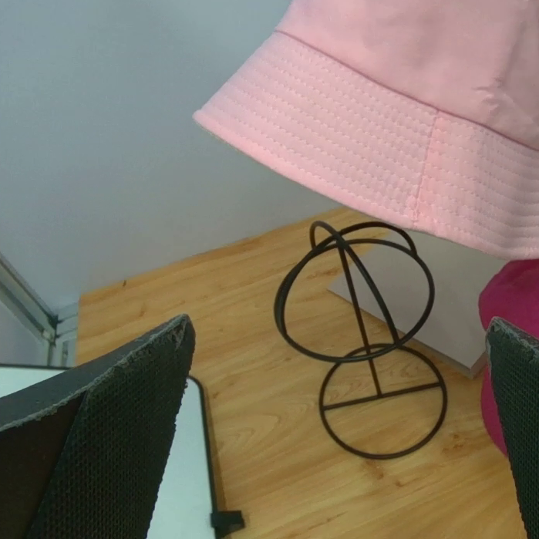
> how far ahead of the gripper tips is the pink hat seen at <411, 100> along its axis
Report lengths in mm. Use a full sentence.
For the fingertips to be even with the pink hat seen at <411, 100>, the arm must advance 125 mm.
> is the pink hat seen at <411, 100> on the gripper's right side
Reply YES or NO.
YES
